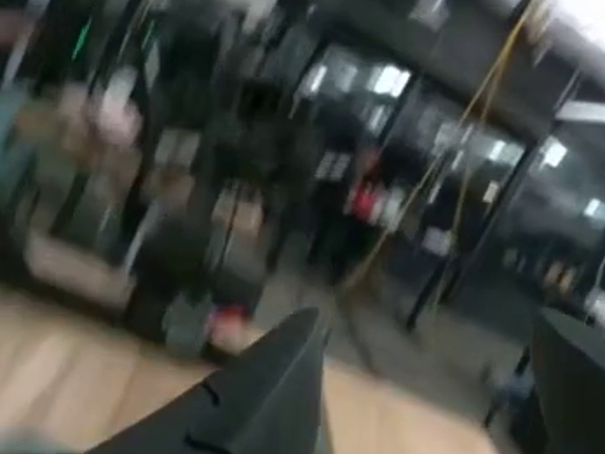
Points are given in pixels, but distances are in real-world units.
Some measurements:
The segment joining the point at (518, 177) and the point at (478, 166) has a length of 0.4 m.
The range from the camera to the point at (398, 119) is 4.2 m.
From where the picture was taken, the point at (478, 166) is about 4.4 m away.
Comparing how far the point at (337, 35) and the point at (164, 247) are from the camera, the farther is the point at (337, 35).
Measured from the camera, the point at (532, 149) is 4.3 m away.
The camera sees the point at (518, 177) at a depth of 4.4 m.
